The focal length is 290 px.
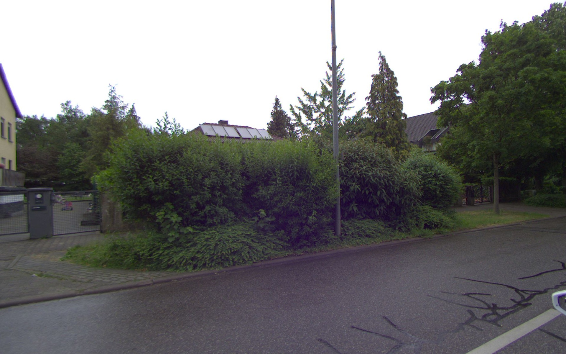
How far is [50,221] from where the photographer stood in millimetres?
7956

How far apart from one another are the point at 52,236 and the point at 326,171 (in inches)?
293

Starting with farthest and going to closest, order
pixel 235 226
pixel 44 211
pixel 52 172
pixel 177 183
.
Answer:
1. pixel 52 172
2. pixel 44 211
3. pixel 235 226
4. pixel 177 183

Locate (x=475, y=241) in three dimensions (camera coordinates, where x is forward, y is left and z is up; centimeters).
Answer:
(778, -511, -160)

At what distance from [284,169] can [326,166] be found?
4.68 feet

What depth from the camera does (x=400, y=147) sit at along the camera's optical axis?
76.9ft

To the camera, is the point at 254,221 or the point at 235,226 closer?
the point at 235,226

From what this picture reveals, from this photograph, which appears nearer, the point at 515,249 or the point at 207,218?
the point at 207,218

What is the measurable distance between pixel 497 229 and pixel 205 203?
964 cm

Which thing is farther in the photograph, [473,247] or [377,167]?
[377,167]

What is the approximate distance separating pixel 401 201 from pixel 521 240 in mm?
3150

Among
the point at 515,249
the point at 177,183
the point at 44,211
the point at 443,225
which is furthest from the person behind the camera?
the point at 443,225

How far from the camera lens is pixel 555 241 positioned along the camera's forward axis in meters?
7.68

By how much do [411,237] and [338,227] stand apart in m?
2.39

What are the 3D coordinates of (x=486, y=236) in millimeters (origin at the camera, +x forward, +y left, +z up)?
(8558, -5941, -1626)

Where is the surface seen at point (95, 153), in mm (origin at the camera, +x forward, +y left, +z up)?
(29210, 19088, 2491)

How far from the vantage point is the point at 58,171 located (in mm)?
40876

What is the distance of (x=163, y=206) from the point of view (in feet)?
19.1

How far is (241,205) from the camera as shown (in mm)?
7193

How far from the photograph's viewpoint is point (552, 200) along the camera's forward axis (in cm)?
1948

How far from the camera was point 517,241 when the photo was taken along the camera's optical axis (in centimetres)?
784

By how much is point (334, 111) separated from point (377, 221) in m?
3.42

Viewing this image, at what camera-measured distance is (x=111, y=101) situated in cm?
3005
